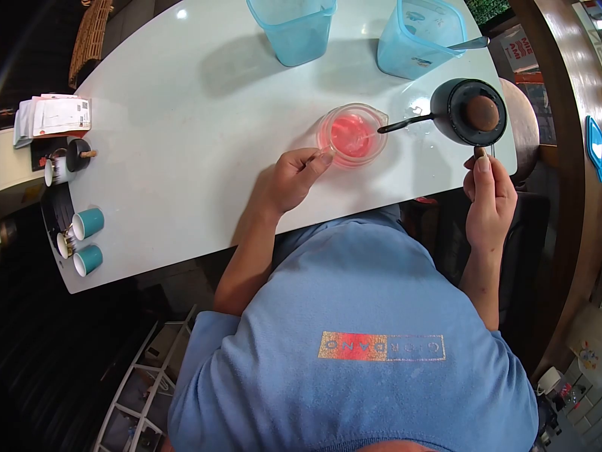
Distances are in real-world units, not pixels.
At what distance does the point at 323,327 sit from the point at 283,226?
0.256 m

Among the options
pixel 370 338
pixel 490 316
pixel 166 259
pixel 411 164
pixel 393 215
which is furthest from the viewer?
pixel 393 215

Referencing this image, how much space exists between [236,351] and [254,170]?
0.942 ft

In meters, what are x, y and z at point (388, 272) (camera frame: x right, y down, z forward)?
(0.099, 0.054, 0.247)

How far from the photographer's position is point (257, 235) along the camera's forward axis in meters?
0.334

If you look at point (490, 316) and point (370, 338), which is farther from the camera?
point (490, 316)

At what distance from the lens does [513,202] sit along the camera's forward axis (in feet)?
0.560

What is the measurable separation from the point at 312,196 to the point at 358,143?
11.7cm

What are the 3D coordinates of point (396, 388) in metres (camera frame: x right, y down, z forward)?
(0.067, 0.118, 0.126)

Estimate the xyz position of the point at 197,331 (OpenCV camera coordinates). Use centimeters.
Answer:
(-15.7, 15.3, 29.2)

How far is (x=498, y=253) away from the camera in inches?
7.90

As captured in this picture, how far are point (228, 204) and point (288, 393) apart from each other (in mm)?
327

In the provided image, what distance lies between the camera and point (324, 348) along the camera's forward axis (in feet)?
0.539

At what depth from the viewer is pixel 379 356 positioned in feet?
0.494

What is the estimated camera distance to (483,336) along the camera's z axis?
152mm

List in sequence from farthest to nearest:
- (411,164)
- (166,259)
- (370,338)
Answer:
(166,259), (411,164), (370,338)

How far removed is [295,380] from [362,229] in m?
0.238

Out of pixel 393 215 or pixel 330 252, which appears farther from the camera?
pixel 393 215

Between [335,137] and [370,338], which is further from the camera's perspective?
[335,137]

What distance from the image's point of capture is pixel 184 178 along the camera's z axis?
391mm

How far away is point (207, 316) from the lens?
32.7 centimetres

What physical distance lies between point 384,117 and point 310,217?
8.22 inches

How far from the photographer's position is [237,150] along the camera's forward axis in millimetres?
372
